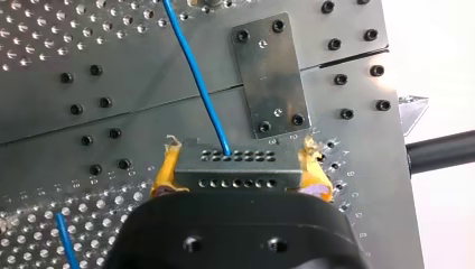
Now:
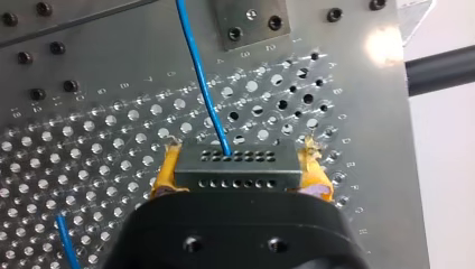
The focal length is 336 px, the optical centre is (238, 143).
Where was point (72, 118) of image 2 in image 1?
[124, 189]
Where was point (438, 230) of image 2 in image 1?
out of view
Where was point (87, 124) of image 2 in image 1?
[137, 195]
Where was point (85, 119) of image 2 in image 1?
[135, 191]
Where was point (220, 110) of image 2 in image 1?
hidden
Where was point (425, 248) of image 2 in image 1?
out of view
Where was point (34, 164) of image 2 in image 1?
[88, 227]
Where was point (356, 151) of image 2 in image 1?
[365, 225]
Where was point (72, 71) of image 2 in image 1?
[126, 151]
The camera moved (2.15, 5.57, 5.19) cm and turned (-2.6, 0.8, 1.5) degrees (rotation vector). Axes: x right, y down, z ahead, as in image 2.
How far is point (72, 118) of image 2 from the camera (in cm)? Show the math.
In image 1: (124, 189)
Lens distortion: small
With the camera's turn undone = (124, 189) rotated by (2.6, -0.8, -1.5) degrees = (120, 177)
Parallax in y = 177 - 118 = 59 px
Pixels from centre = 177 - 143 = 34 px
Depth = (focal length * move down - pixels from centre * move ahead) / parallax = (336 * 5.57 - 34 * 5.19) / 59 = (1871.52 - 176.46) / 59 = 1695.06 / 59 = 28.7 cm
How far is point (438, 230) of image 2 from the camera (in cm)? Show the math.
In image 1: out of view, so can't triangulate
Depth by eye: about 32.2 cm
